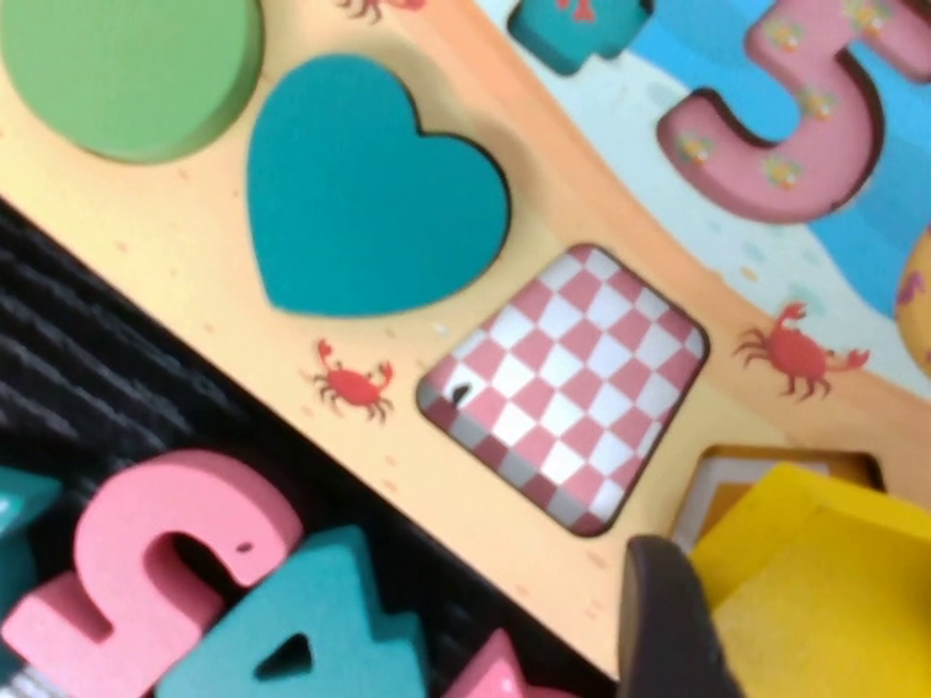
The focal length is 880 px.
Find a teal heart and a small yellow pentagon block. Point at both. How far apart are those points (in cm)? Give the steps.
Teal heart: pixel (380, 217), depth ~ 12.1 cm
Small yellow pentagon block: pixel (812, 570), depth ~ 11.0 cm
Offset in the image plane ~ 7.1 cm
Depth offset = 12.1 - 11.0 = 1.1 cm
Straight-line distance = sqrt(offset in the image plane**2 + depth offset**2) = sqrt(7.1**2 + 1.1**2) = 7.2 cm
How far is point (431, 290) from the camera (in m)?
0.122
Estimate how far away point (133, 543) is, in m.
0.124
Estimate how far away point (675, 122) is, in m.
0.124
